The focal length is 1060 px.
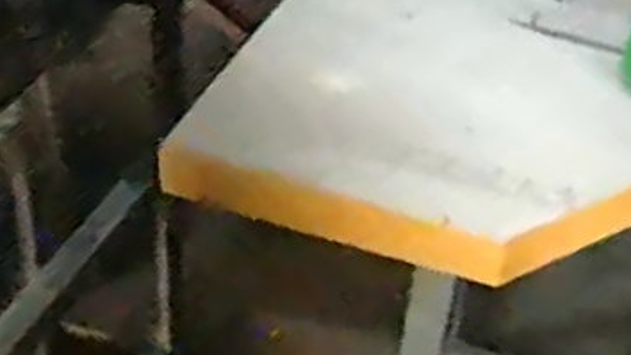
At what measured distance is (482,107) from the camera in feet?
2.410

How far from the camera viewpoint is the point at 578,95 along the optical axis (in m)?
0.739

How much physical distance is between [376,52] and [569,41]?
0.474 feet

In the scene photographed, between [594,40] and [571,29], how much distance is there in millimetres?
20

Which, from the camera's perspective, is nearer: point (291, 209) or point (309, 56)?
point (291, 209)

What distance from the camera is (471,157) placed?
0.694 meters

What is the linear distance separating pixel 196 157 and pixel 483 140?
0.192 meters

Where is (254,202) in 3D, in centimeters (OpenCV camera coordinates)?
(-3.8, 1.5, 66.3)

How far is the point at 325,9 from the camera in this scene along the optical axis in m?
0.801

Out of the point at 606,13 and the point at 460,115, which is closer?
the point at 460,115

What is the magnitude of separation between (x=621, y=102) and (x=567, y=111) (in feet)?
0.128

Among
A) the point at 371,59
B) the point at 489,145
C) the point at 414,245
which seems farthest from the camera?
the point at 371,59

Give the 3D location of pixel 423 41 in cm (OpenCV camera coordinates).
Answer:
(8.0, -10.1, 78.7)

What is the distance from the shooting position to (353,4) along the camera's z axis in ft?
2.675

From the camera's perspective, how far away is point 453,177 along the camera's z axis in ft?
2.184

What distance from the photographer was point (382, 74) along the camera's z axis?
773 millimetres

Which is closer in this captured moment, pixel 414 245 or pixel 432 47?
pixel 414 245

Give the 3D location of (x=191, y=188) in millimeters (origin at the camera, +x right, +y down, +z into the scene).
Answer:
(-78, 7, 671)

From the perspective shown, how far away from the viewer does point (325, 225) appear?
0.656 m

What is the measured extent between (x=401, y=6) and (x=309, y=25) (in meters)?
0.083

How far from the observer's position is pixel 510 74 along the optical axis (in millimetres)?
758

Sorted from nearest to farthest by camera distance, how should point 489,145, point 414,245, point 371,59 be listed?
1. point 414,245
2. point 489,145
3. point 371,59
